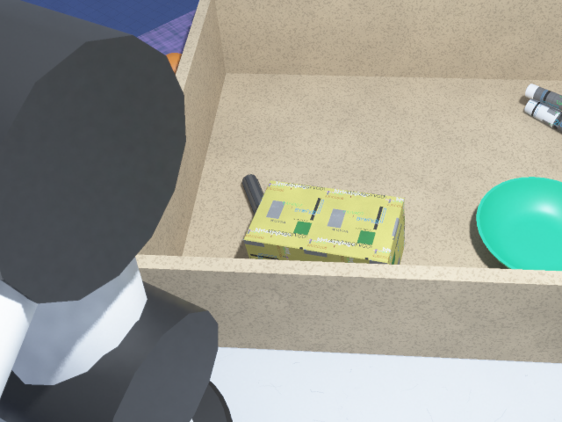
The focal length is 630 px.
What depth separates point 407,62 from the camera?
30.46 inches

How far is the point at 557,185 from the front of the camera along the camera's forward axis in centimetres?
62.3

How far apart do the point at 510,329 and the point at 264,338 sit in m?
0.206

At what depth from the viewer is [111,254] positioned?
258 millimetres

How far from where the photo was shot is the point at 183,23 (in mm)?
898

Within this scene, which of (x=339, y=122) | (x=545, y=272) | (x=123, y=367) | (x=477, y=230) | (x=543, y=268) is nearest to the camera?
(x=123, y=367)

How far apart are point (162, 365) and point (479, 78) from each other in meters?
0.599

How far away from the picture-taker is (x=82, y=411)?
31.3cm

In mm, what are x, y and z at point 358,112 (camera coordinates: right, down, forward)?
(94, -119, 752)

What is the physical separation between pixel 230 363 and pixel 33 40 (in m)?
0.398

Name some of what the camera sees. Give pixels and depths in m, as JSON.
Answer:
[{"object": "battery", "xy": [557, 120], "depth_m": 0.701}, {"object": "bowl", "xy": [545, 227], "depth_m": 0.620}, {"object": "box", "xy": [327, 226], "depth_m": 0.534}]

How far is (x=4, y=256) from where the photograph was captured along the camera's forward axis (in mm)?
205

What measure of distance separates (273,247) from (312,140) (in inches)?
8.91

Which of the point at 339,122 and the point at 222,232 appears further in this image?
the point at 339,122

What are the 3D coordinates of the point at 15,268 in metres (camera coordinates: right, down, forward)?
(-0.087, 0.019, 0.211)

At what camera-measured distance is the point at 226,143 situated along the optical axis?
0.729m

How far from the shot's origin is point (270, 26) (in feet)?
2.475

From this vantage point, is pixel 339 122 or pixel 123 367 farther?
pixel 339 122
